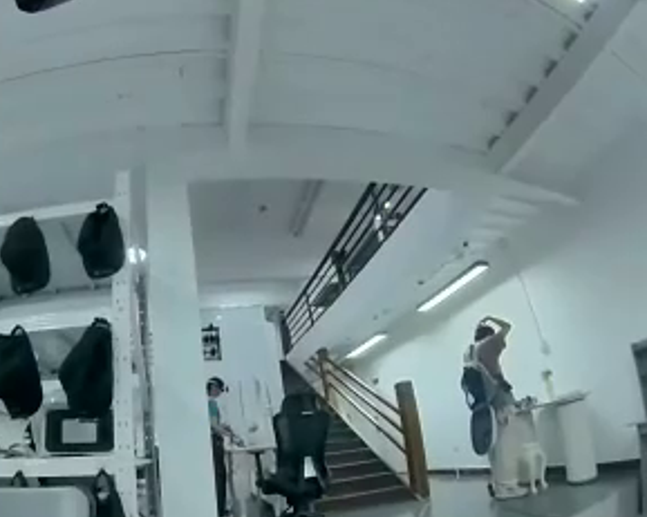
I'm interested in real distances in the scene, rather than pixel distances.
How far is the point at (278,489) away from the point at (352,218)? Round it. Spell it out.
Three hundred ninety centimetres
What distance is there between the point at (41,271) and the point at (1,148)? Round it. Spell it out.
One hundred fifty-one centimetres
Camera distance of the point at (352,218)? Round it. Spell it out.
Five hundred thirty-two centimetres
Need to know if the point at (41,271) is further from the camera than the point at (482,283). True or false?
False
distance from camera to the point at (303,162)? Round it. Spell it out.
Two hundred twenty-three centimetres
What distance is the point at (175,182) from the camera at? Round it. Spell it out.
One hundred seventy-five centimetres
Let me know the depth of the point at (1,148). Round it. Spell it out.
One hundred fifty-five centimetres
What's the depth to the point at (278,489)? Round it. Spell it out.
Two hundred twenty-nine centimetres
